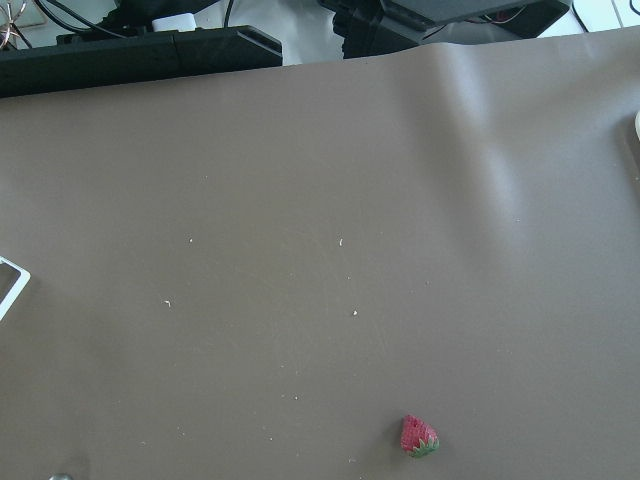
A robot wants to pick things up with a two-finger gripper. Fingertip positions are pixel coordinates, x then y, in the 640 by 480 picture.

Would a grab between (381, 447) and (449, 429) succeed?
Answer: Yes

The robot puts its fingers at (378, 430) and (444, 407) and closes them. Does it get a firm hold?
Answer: No

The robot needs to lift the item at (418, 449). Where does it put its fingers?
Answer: [[400, 463], [427, 411]]

